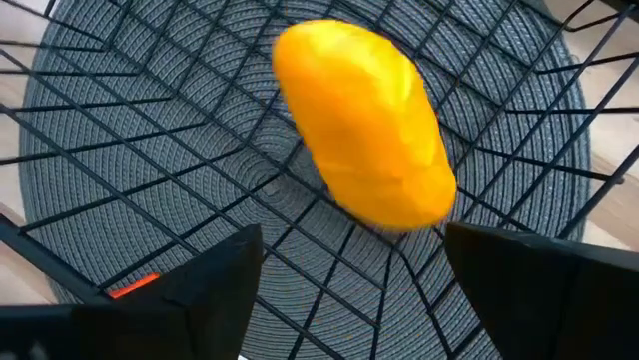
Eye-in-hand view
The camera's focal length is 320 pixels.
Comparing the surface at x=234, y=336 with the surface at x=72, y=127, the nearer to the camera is the surface at x=234, y=336.
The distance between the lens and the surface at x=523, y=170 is 185 mm.
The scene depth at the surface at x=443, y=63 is 186 mm.
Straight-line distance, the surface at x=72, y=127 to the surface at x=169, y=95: 79 mm.
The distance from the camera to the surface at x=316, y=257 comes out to 210 mm.
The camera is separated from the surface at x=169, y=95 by 214 mm.
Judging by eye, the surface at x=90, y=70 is 220 mm from the camera.
